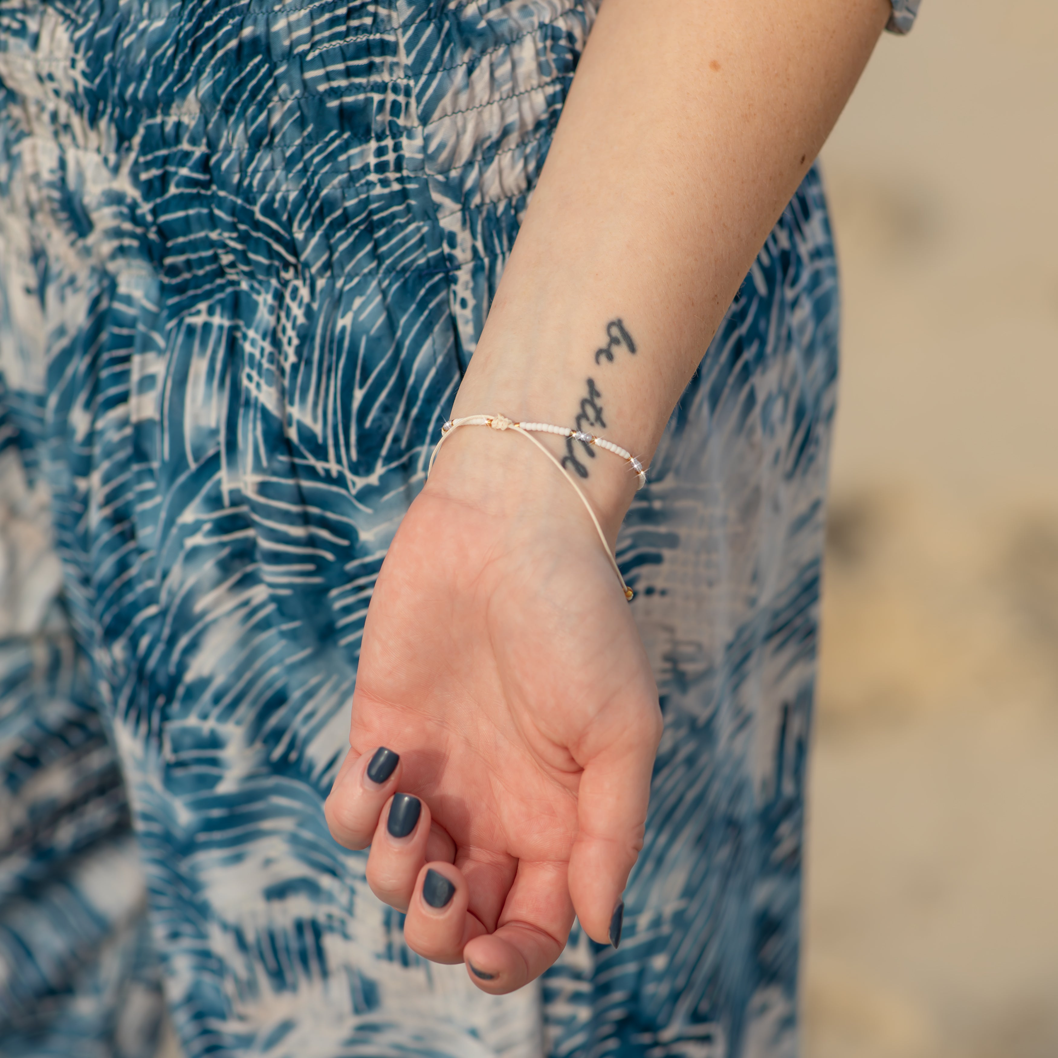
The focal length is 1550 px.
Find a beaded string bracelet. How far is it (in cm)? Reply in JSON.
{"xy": [566, 474], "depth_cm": 42.6}
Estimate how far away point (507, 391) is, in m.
0.436
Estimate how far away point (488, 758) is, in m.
0.444
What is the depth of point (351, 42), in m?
0.452
